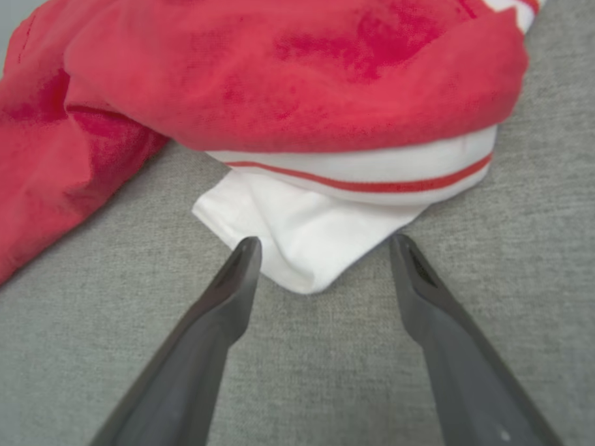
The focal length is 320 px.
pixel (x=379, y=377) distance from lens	3.7 inches
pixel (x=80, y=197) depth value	5.9 inches
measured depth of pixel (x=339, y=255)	3.9 inches
